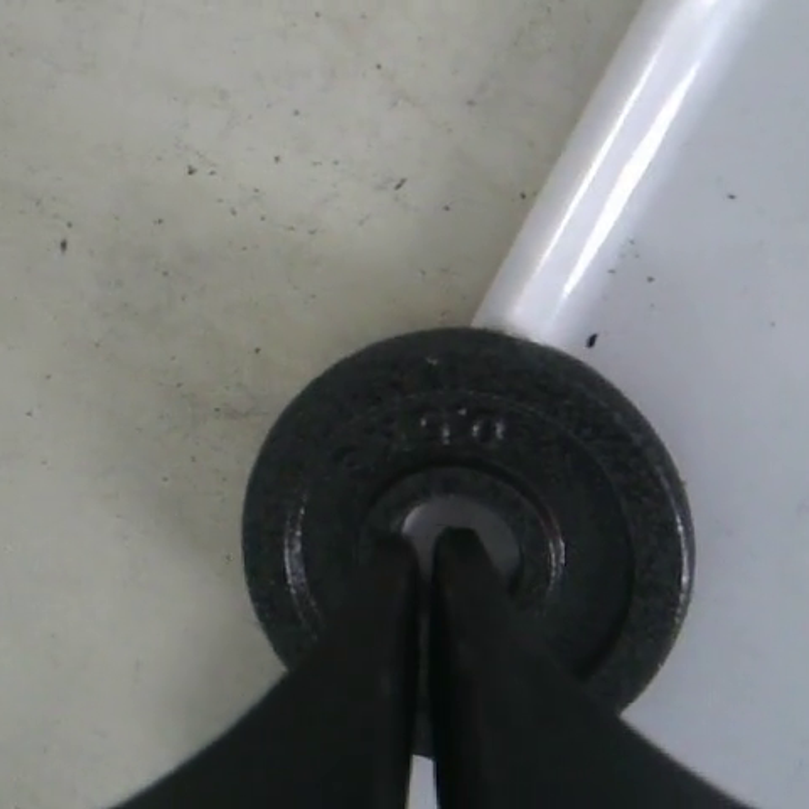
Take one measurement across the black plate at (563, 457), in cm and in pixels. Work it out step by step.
Physical size ~ 9.0 cm
Opposite edges: (249, 478), (693, 538)
Apparent size = sqrt((693 - 249)**2 + (538 - 478)**2) = 448 px
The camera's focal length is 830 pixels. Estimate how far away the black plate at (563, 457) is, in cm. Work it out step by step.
Distance = focal length * physical size / apparent size = 830 * 9.0 / 448 = 16.7 cm
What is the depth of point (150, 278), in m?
0.208
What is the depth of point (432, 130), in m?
0.183
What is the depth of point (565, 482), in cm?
16.3
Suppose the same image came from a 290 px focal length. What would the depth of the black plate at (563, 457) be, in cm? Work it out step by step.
Distance = focal length * physical size / apparent size = 290 * 9.0 / 448 = 5.8 cm
